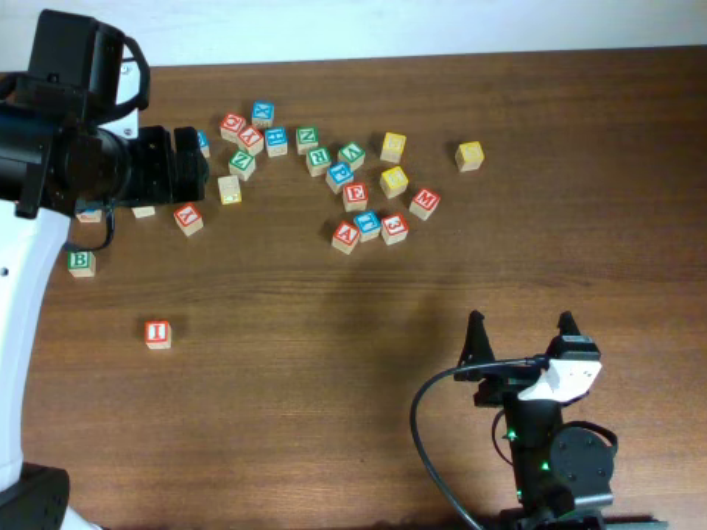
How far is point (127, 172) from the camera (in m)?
0.548
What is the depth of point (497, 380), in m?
0.698
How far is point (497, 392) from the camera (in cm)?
70.3
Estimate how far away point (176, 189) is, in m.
0.589
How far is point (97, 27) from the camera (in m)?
0.476
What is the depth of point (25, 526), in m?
0.433
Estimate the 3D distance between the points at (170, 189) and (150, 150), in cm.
3.7
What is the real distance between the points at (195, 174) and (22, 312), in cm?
22.2
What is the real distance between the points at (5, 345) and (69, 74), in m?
0.188
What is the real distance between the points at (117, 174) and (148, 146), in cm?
6.0
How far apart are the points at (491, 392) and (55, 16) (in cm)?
54.3
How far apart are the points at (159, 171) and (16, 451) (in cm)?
25.6
